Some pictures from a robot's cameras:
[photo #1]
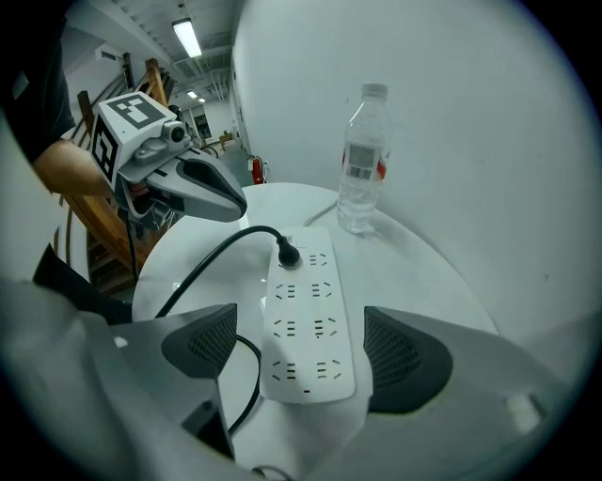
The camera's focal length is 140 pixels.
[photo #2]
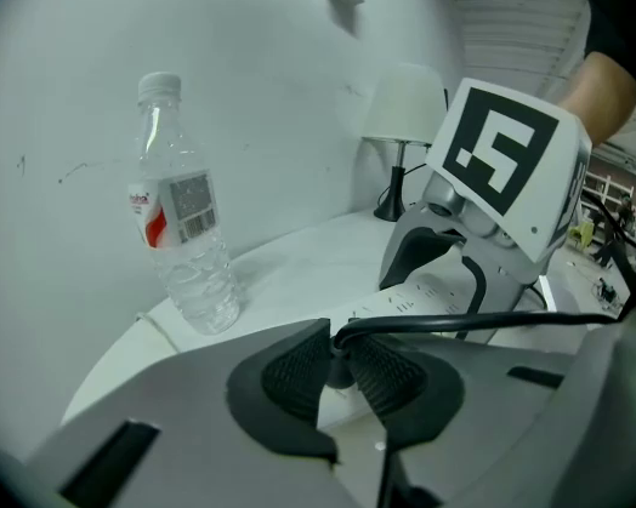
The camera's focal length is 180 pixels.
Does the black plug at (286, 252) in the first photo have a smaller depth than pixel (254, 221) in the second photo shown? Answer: Yes
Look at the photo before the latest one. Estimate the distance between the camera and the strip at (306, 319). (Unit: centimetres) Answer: 14.1 centimetres
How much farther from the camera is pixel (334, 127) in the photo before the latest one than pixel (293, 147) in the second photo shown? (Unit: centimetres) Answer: 4.7 centimetres
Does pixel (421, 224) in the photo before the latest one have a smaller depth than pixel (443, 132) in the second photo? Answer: No
